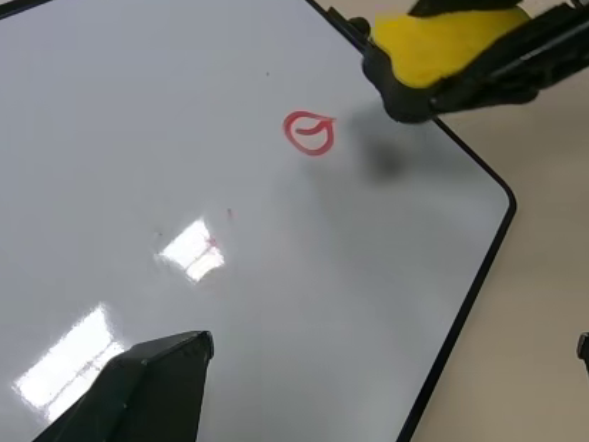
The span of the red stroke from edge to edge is 2.3 centimeters.
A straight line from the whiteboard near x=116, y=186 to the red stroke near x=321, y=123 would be 9.6 centimeters long.
